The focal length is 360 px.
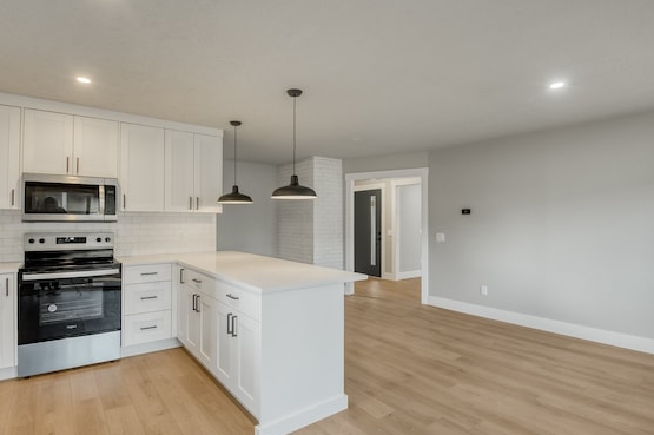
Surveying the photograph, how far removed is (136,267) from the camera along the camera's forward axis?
11.3 ft

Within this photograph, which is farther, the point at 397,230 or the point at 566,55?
the point at 397,230

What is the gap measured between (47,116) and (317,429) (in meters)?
3.63

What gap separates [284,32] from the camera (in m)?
2.17

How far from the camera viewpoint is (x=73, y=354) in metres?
3.11

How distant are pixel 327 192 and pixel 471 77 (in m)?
3.70

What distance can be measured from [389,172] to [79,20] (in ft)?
15.7

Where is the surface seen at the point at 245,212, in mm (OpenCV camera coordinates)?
(-1519, -87, 6702)

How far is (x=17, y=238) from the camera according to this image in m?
3.41

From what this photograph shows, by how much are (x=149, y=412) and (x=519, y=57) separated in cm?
355

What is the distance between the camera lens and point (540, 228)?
182 inches

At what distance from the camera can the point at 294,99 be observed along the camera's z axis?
3357mm

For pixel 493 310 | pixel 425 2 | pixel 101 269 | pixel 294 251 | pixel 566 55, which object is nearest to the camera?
pixel 425 2

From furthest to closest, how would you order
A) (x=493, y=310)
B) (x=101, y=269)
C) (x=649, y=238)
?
(x=493, y=310) → (x=649, y=238) → (x=101, y=269)

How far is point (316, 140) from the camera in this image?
504 cm

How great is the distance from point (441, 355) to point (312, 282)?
2023 mm

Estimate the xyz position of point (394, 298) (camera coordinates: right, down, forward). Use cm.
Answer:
(113, 139, 623)

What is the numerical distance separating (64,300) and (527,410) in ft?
12.5

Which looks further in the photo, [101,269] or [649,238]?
[649,238]

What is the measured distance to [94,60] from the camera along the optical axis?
2.49 metres

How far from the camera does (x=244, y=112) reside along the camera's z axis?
12.2ft

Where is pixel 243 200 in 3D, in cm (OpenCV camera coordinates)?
(-87, -17, 374)

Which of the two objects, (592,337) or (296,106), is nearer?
(296,106)
